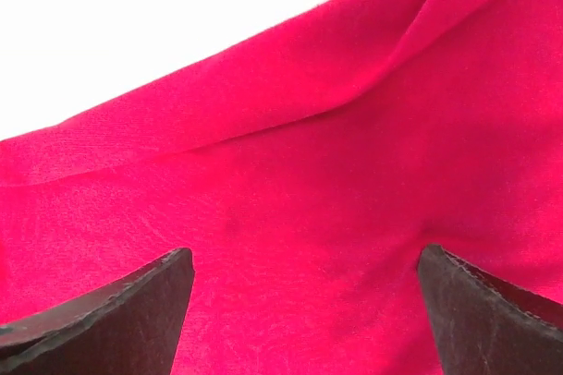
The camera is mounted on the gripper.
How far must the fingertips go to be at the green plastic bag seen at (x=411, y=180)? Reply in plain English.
I can't spot any green plastic bag.
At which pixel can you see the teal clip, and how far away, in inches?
I can't spot any teal clip.
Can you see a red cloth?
yep
